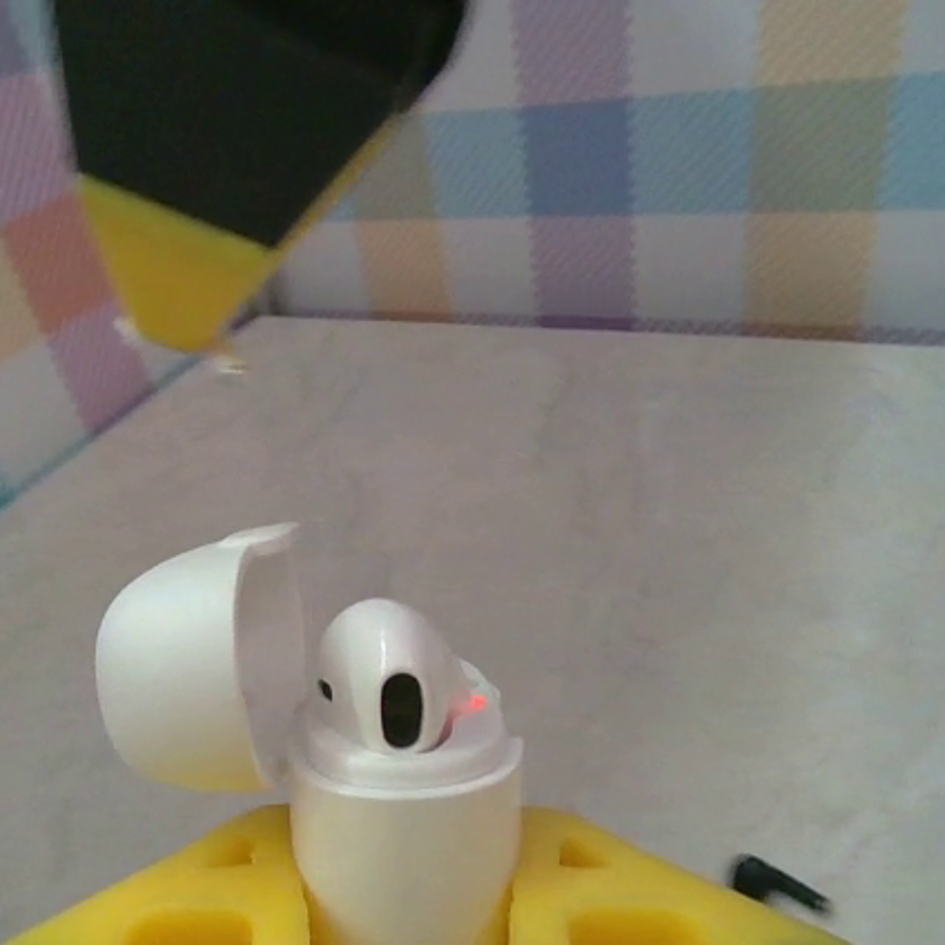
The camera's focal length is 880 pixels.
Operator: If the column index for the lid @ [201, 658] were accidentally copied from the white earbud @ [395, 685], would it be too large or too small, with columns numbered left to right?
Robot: Too large.
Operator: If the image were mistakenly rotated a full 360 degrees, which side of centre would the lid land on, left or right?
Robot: Left.
